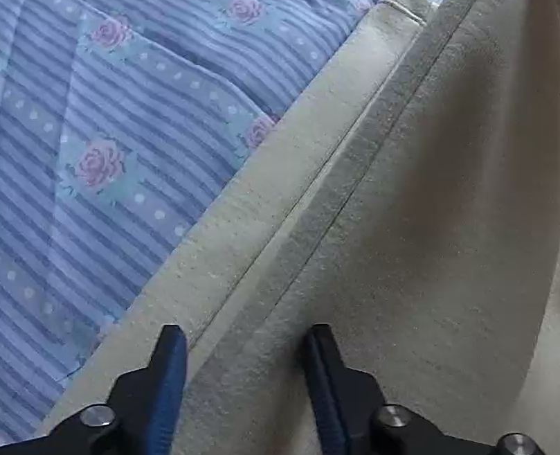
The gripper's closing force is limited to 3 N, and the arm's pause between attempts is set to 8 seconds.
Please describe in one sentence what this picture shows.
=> The picture shows a greyish-beige piece of cloth with seams lying beside a blue striped fabric with pink flowers, with black gripper parts visible along the bottom edge.
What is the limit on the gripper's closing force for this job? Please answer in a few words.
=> The limit is 3 N.
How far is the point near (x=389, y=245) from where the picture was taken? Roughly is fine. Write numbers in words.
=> five inches
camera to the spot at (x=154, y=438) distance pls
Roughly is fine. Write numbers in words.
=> three inches
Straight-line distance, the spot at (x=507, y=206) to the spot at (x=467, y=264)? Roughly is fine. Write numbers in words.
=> one inch
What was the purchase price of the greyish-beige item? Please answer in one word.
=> Unknown
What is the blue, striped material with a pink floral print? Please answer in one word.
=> Fabric
